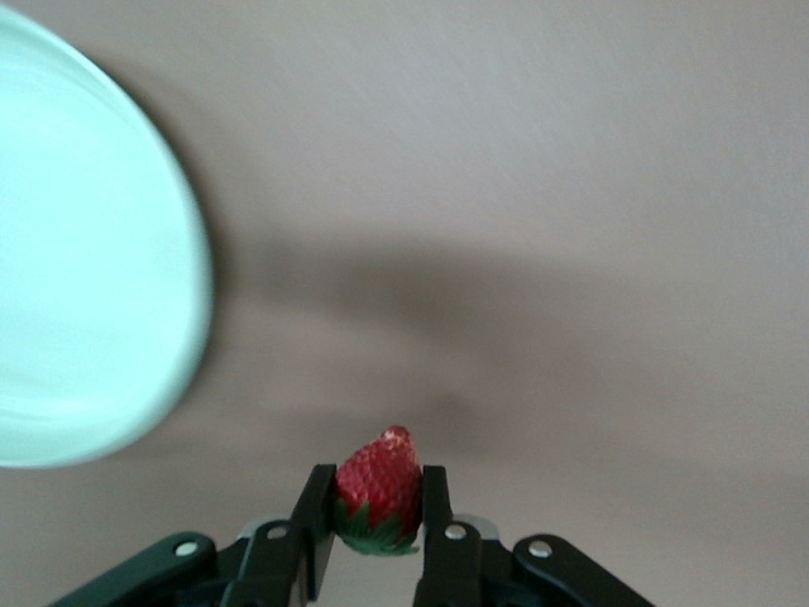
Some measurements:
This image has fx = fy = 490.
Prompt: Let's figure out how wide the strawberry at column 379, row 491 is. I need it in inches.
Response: 1.0 in

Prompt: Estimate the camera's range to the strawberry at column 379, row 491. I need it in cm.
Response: 13.8 cm

